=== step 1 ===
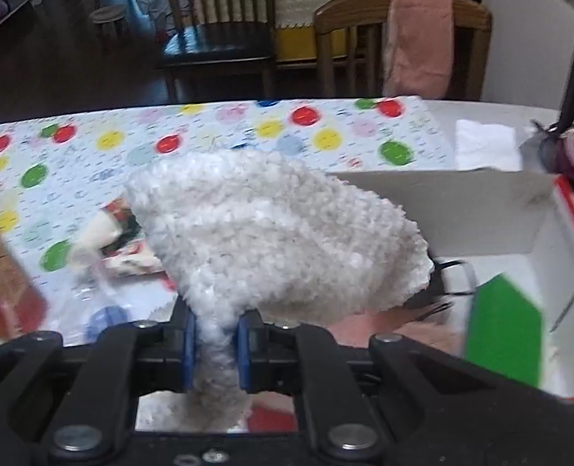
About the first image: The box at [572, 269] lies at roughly 13.6 inches from the camera.
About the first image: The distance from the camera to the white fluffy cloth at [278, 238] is 5.7 inches.
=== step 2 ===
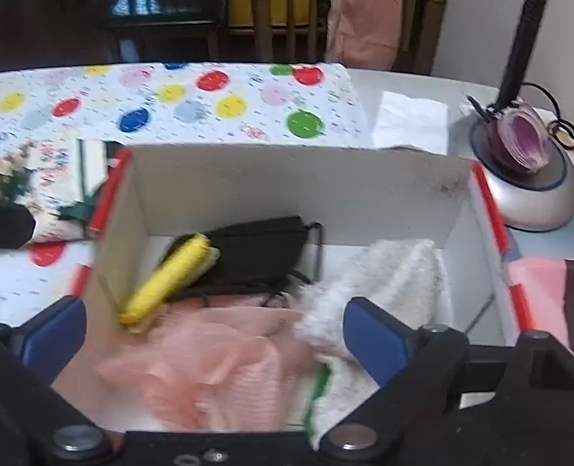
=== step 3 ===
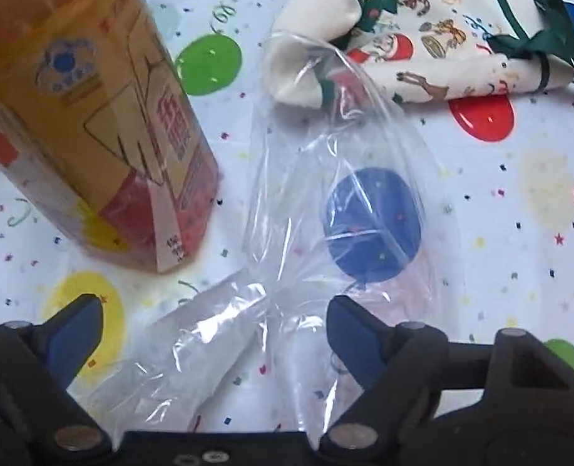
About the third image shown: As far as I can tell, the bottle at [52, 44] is 3.3 inches from the camera.
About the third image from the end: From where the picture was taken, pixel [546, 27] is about 28.6 inches away.
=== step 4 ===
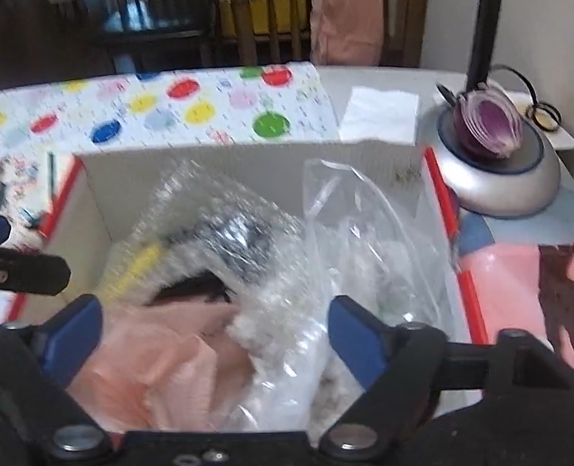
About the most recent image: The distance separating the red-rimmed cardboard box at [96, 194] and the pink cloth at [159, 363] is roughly 6.9 inches.
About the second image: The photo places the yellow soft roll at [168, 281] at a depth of 12.7 inches.
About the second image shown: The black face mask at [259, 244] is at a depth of 13.7 inches.
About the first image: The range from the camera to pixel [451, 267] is 17.2 inches.
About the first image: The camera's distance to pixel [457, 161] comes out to 21.7 inches.
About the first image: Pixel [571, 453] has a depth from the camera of 2.2 inches.
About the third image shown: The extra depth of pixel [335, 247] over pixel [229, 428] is 1.1 inches.
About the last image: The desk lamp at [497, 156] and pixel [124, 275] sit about 13.6 inches from each other.
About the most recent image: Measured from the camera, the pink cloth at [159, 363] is 9.7 inches away.
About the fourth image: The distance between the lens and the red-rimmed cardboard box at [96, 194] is 14.1 inches.
